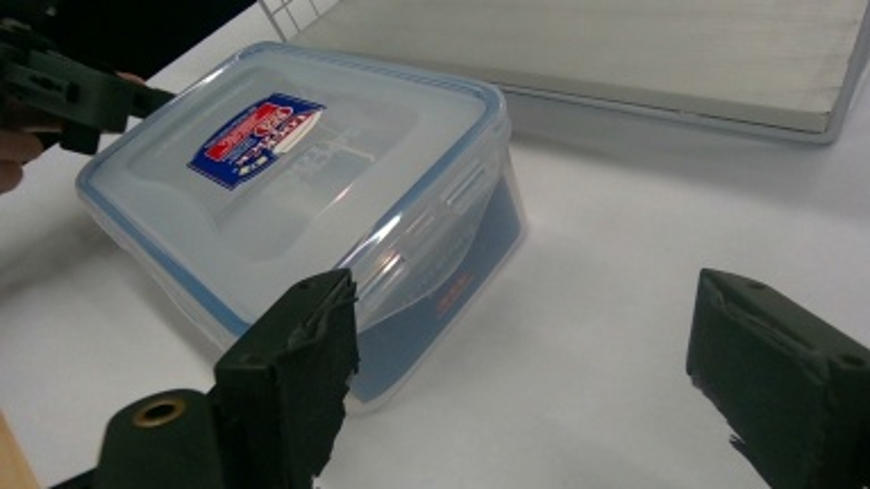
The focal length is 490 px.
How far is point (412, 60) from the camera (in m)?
0.324
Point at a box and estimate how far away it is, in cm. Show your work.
Position in the image: (319, 164)
Opposite edges: (196, 320), (440, 76)
Span in the image = √((440 − 196)² + (320 − 76)²) = 345 px
Real span ≈ 12.8 cm
Depth = focal length × real span / span in the image = 490 × 12.8 / 345 = 18.2 cm
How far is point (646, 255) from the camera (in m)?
0.198
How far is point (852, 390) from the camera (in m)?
0.065
